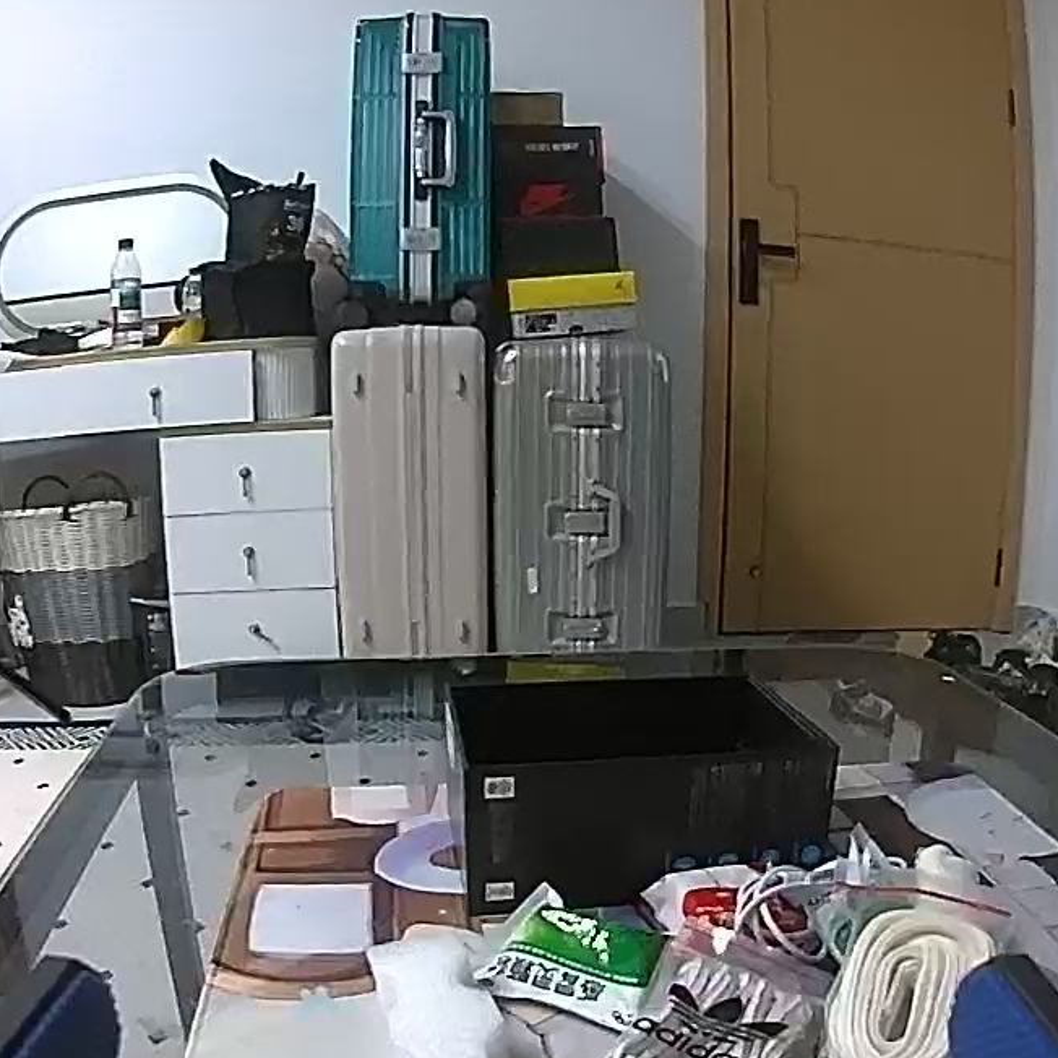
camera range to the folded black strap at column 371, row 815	Not in the image.
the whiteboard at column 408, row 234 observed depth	Not found.
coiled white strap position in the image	column 896, row 987
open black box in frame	True.
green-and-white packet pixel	column 572, row 951
